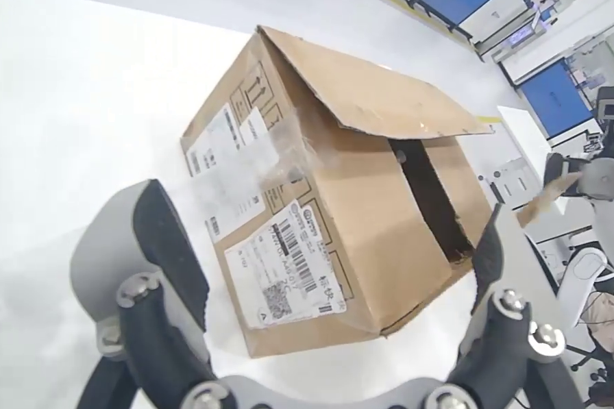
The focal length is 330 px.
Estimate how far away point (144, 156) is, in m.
0.320
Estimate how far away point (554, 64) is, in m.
5.368
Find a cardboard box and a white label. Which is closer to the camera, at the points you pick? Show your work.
Cardboard box: at (345, 206), depth ≈ 22.7 cm
White label: at (281, 272), depth ≈ 25.7 cm
Compare the depths: 22.7 < 25.7
Closer to the camera: cardboard box
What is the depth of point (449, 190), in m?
0.342
